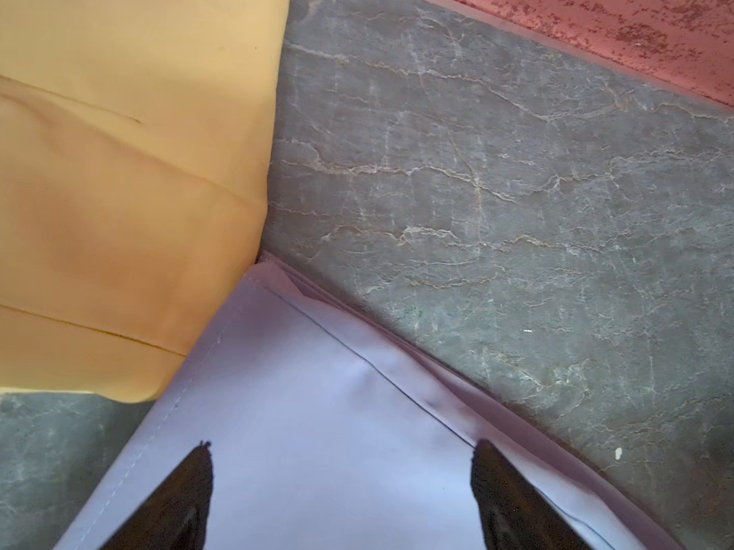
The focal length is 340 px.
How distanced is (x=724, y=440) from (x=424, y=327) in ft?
0.826

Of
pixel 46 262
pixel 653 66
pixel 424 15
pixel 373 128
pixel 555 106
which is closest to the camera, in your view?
pixel 46 262

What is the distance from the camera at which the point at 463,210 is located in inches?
9.16

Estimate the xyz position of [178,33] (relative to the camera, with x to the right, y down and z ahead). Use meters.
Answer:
(-0.093, -0.111, 0.160)

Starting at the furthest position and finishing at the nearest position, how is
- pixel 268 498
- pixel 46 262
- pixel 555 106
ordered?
1. pixel 555 106
2. pixel 268 498
3. pixel 46 262

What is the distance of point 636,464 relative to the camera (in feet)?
0.815

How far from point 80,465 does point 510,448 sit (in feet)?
0.676

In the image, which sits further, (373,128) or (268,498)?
(373,128)

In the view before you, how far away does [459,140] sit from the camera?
24.0cm

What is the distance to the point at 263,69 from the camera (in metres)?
0.173

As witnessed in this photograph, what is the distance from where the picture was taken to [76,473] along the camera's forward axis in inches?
5.77

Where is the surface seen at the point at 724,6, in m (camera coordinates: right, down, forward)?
(0.267, -0.190, 0.275)

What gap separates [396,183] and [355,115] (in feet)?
0.158

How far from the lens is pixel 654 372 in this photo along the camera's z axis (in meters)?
0.265

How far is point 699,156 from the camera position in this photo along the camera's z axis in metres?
0.318

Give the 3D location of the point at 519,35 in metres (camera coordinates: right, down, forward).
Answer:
(0.117, -0.174, 0.273)

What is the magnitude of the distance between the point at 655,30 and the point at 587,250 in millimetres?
193

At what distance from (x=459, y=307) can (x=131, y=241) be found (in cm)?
18.1

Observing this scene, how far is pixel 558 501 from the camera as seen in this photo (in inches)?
7.05

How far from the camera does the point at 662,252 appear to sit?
28.6 cm

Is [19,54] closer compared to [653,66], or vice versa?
[19,54]

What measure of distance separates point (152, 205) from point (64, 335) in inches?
2.39
